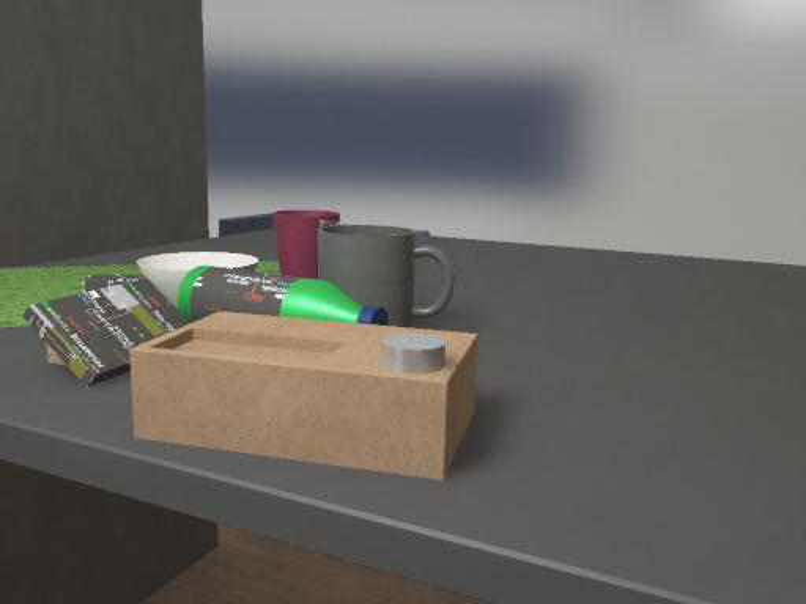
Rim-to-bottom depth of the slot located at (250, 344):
0.8 cm
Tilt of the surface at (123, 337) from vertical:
51°
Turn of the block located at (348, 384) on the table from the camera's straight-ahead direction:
76°
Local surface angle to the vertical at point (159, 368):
0°
